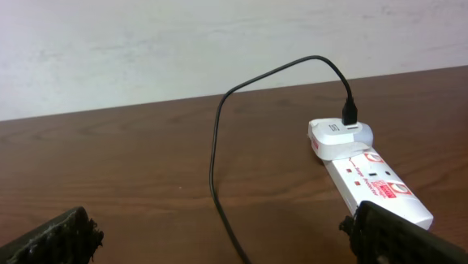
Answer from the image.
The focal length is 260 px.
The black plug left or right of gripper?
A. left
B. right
B
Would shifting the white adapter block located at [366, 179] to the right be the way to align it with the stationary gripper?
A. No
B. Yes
A
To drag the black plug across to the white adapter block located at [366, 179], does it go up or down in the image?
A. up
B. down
B
